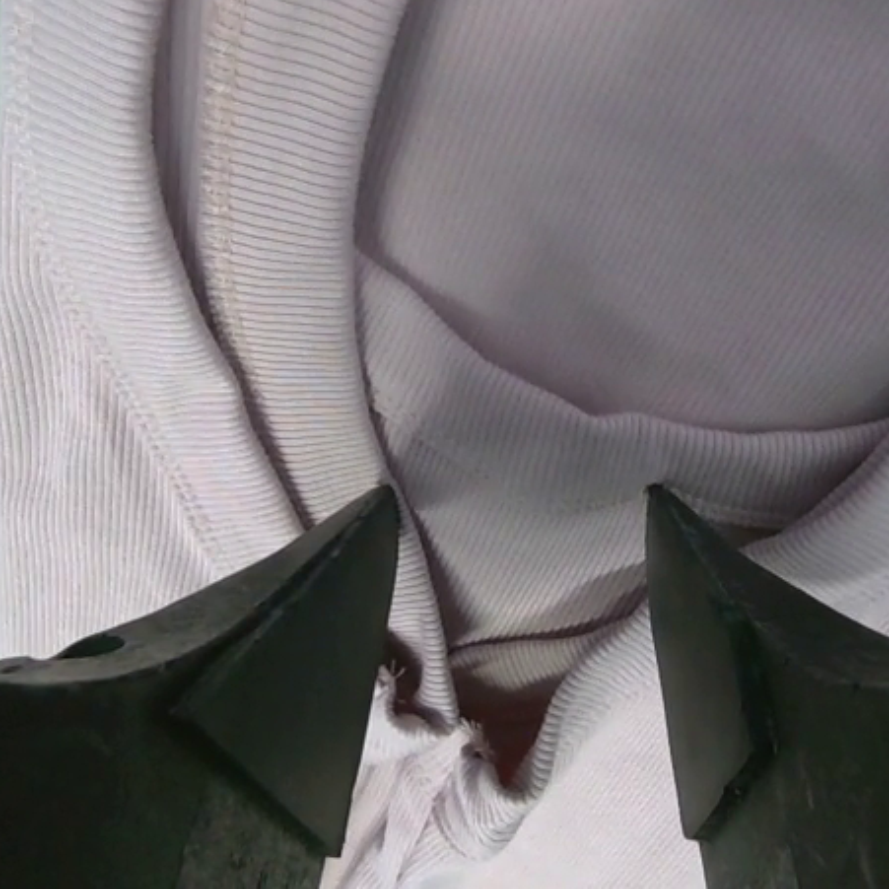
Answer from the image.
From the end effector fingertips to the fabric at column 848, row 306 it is 6.9 cm.
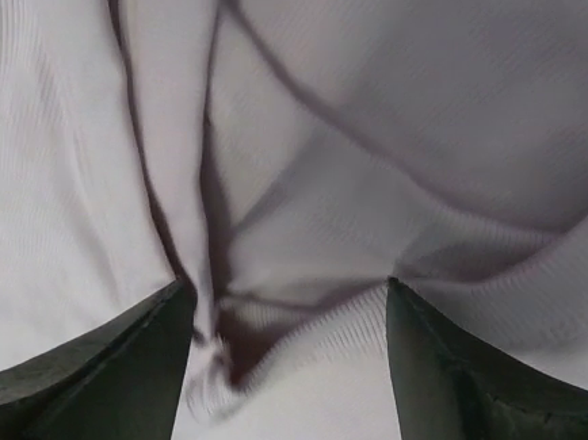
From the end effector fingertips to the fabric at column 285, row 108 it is 5.1 cm.
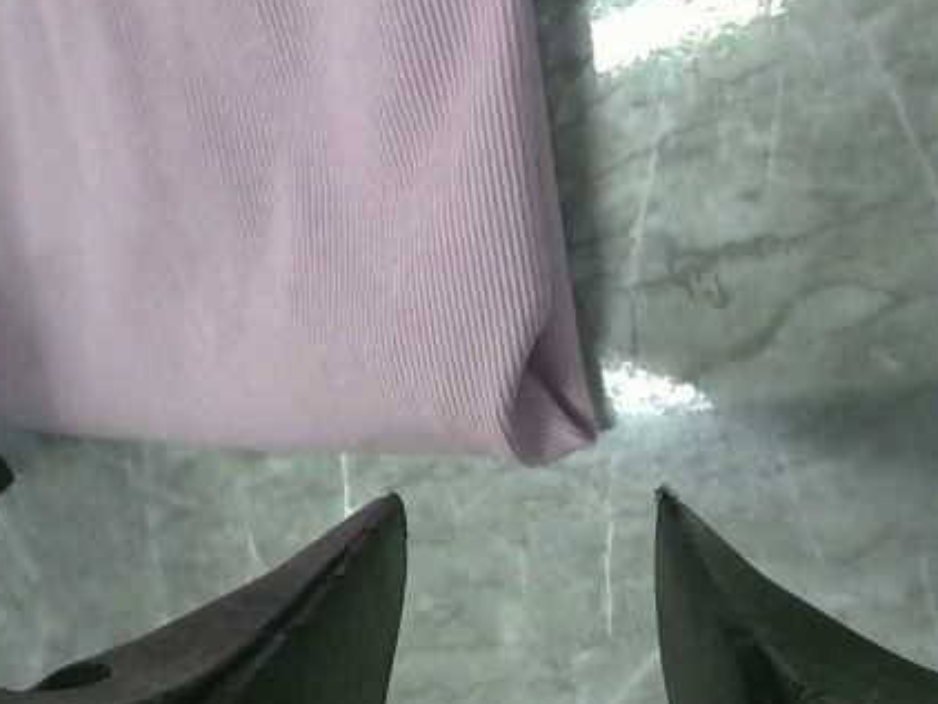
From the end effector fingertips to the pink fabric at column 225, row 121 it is 11.5 cm.
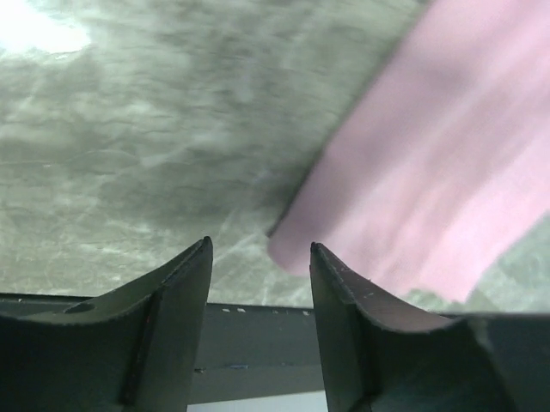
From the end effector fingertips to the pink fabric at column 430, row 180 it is 12.5 cm.
